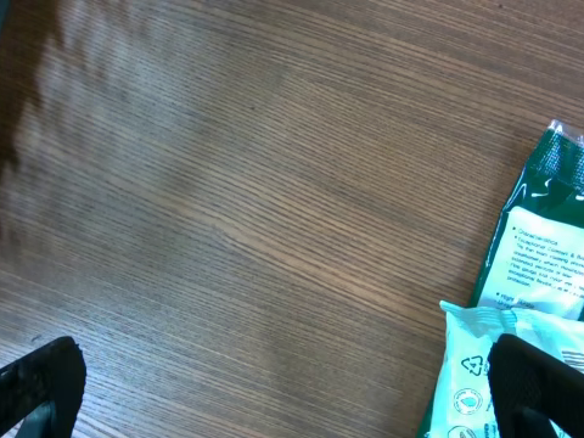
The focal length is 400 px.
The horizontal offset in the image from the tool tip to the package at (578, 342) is 13.7 cm to the right.
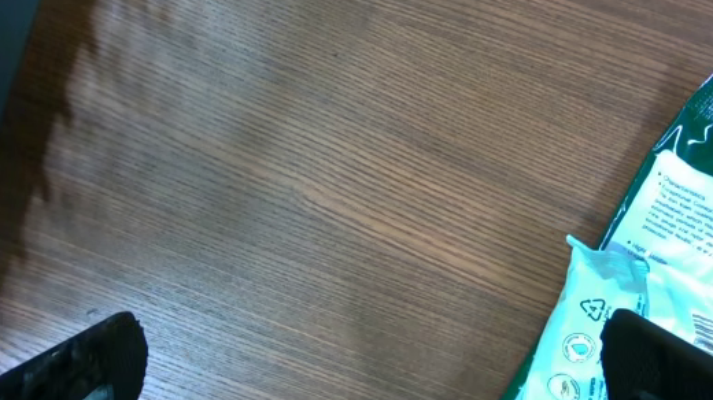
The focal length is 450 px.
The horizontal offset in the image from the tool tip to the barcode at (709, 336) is 13.8 cm to the right.
